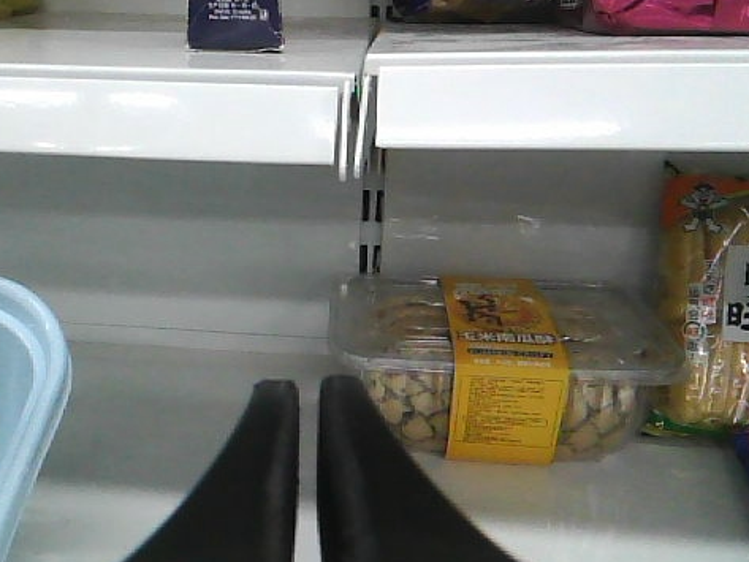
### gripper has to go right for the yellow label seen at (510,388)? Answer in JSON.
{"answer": true}

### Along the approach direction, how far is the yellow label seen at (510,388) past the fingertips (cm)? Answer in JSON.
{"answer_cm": 34.5}

